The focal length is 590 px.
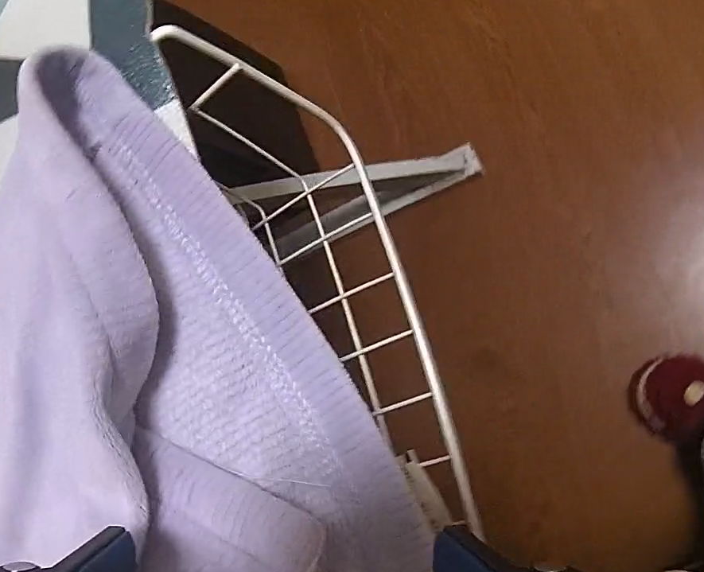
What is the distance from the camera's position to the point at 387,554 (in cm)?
15.9

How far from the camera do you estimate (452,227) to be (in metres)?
0.939

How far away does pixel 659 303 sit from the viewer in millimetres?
785

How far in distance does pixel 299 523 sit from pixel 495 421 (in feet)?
2.478

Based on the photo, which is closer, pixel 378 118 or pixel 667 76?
pixel 667 76

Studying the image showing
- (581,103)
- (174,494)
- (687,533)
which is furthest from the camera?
(581,103)

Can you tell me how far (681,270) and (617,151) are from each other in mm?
201

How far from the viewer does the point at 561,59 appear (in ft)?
2.916

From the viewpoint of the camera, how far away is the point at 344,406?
17.0 cm

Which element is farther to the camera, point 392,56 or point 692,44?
point 392,56

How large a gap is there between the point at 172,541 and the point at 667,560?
80.9 centimetres

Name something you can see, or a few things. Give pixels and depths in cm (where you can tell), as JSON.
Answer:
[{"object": "white wire rack", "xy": [376, 287]}, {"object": "wooden floor", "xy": [591, 80], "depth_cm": 86.5}]

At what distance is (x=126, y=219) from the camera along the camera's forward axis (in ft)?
0.628

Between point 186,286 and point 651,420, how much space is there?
2.444 feet

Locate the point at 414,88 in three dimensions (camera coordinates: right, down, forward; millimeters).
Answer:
(113, -346, 1001)

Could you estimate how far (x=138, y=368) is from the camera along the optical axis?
6.97 inches

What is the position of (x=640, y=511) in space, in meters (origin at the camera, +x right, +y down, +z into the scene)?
(0.427, 0.301, 0.745)

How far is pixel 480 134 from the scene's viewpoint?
939mm
